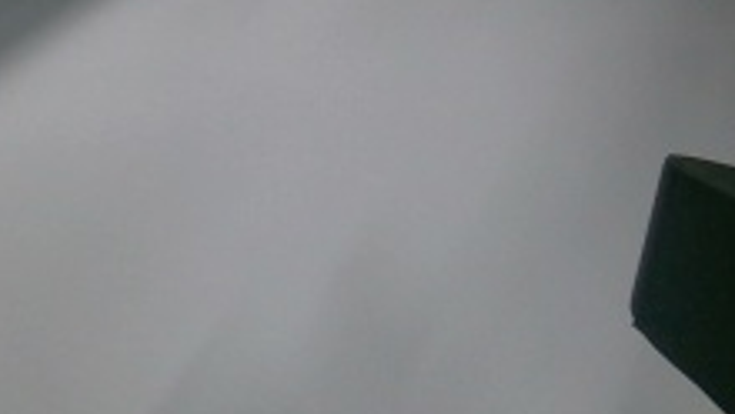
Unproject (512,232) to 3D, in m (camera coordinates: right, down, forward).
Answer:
(0.034, 0.006, 0.186)

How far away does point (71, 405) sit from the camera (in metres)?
0.139

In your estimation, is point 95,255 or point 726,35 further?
point 726,35

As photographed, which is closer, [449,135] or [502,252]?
[502,252]

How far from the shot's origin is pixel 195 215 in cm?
17.3

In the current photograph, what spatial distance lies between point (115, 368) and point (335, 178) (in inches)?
2.88

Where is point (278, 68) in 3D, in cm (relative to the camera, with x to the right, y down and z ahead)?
(-2.6, -4.0, 20.8)

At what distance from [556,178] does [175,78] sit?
0.106 metres

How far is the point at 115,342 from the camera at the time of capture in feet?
0.491

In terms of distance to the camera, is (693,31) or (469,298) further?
(693,31)

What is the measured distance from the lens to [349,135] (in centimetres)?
19.7

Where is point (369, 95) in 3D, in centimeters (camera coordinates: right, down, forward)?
(0.0, -3.2, 20.8)

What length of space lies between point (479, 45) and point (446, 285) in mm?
89

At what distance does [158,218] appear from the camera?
0.170 meters

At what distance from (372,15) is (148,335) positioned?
127 mm

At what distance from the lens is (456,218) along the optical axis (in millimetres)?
185

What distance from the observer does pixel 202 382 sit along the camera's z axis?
148 mm

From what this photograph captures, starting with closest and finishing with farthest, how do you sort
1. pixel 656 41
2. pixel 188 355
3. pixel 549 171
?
pixel 188 355, pixel 549 171, pixel 656 41

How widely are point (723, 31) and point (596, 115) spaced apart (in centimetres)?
6.5

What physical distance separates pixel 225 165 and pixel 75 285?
0.049 meters

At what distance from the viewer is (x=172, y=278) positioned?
0.161 meters

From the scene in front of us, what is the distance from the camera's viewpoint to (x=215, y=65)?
0.206 meters

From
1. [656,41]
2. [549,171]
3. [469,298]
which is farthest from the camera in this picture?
[656,41]
